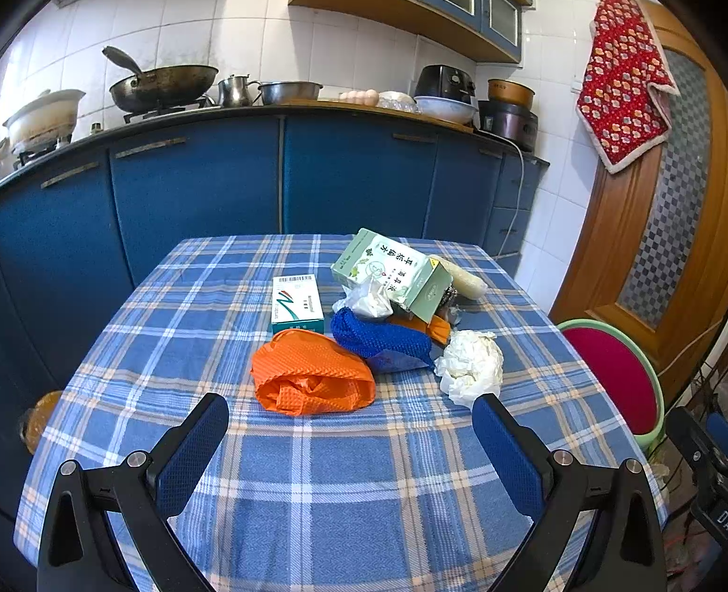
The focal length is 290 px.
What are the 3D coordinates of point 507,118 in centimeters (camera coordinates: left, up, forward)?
(-61.7, 76.7, 96.8)

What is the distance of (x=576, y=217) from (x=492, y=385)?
1.343 meters

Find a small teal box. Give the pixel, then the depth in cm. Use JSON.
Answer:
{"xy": [297, 304], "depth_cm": 28.2}

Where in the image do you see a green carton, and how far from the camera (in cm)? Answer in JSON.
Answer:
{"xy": [393, 275], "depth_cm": 26.1}

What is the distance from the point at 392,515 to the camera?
0.451ft

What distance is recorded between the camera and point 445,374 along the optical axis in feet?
0.700

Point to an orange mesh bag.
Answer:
(313, 374)

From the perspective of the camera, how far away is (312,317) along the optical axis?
266 mm

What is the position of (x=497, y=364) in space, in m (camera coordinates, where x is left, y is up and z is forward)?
(-0.102, -0.051, 0.200)

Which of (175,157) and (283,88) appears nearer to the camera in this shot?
(175,157)

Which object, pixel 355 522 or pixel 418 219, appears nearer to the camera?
pixel 355 522

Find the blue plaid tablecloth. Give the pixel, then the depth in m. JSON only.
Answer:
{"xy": [313, 484], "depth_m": 0.152}

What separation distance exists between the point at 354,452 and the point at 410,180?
76.8cm

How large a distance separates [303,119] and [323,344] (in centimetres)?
54.3

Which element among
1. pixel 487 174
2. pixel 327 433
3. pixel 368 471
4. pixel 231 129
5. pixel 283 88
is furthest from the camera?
pixel 487 174

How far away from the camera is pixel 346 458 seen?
6.70 inches

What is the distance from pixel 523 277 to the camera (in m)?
1.410

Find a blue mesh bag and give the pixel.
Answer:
[379,336]

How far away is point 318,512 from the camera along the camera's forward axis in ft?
0.447

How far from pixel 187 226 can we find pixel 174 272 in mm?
231

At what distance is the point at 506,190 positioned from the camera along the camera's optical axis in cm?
106.0

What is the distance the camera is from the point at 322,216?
0.704 m
